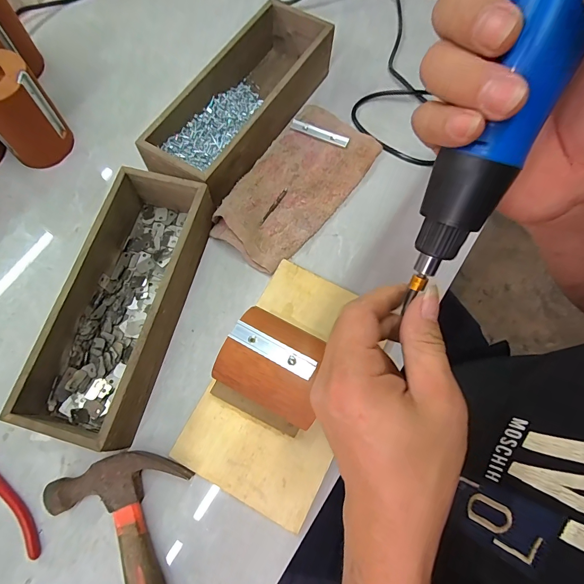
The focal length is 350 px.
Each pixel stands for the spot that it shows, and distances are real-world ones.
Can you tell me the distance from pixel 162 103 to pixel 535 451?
1.868 feet

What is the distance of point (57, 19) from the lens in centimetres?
55.0

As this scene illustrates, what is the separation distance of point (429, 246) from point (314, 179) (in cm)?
29.1

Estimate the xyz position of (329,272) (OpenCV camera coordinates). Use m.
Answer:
(0.043, -0.021, 0.416)

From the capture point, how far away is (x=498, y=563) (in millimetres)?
173

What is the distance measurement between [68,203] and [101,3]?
378 millimetres

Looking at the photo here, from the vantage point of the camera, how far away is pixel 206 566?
11.80 inches

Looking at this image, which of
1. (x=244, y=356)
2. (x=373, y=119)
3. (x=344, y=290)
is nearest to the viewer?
(x=244, y=356)

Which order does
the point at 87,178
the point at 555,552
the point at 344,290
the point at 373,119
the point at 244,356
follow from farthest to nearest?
the point at 373,119 > the point at 87,178 > the point at 344,290 > the point at 244,356 > the point at 555,552

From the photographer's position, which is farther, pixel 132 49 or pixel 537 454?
pixel 132 49

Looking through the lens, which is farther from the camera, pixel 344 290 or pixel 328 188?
pixel 328 188

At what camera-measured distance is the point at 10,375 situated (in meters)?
0.350

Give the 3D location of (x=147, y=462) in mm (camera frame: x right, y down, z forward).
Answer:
(-136, 161, 306)

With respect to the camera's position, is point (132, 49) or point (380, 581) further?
point (132, 49)

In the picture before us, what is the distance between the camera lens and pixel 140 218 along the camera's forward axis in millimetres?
425

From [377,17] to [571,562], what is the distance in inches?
27.75

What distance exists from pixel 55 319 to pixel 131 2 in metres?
0.555

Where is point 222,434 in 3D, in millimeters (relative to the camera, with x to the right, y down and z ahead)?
(-70, 144, 334)

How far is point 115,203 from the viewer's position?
1.278 ft

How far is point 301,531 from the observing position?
310mm

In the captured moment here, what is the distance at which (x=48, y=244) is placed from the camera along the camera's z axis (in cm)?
41.4

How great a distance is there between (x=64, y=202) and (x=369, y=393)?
1.501 feet

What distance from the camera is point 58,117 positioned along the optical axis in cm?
44.4
